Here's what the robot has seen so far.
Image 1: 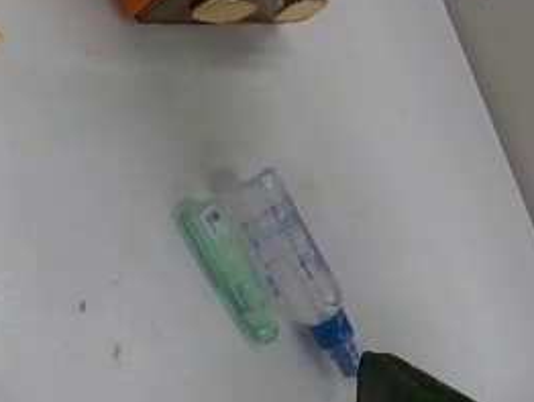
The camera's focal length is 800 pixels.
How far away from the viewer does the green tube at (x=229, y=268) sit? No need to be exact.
approx. 43 cm
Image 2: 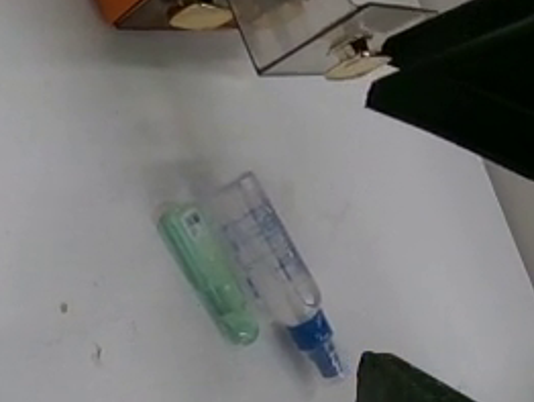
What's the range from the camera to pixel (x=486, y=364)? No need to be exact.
approx. 67 cm
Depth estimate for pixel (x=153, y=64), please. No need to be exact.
approx. 48 cm
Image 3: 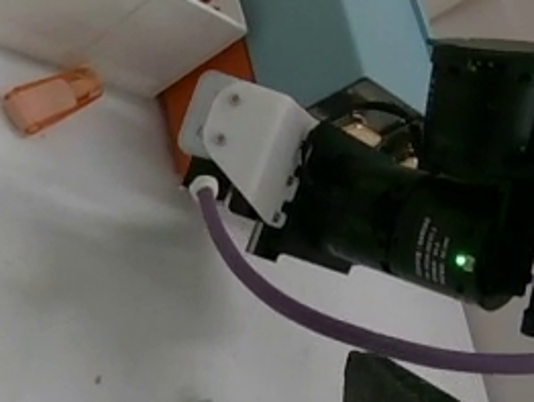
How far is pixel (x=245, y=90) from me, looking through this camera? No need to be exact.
approx. 39 cm
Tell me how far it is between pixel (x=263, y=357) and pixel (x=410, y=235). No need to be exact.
approx. 19 cm
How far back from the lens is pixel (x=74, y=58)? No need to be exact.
approx. 49 cm
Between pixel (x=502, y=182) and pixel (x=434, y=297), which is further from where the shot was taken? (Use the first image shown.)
pixel (x=502, y=182)
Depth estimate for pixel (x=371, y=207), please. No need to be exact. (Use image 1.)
approx. 59 cm
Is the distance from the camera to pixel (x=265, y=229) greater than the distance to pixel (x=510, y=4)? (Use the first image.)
nope
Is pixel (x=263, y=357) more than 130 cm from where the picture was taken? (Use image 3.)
nope
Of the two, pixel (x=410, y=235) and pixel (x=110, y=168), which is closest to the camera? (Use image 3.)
pixel (x=410, y=235)
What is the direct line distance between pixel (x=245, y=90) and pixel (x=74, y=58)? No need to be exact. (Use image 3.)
approx. 16 cm
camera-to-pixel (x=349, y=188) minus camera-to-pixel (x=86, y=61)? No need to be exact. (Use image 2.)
approx. 17 cm
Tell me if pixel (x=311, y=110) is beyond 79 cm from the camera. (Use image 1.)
nope
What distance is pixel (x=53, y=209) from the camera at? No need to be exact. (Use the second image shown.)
approx. 38 cm
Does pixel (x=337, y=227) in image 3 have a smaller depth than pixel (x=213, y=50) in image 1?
yep
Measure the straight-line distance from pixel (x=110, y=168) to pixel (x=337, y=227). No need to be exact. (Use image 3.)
approx. 16 cm
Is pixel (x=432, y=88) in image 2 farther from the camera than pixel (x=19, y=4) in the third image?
nope
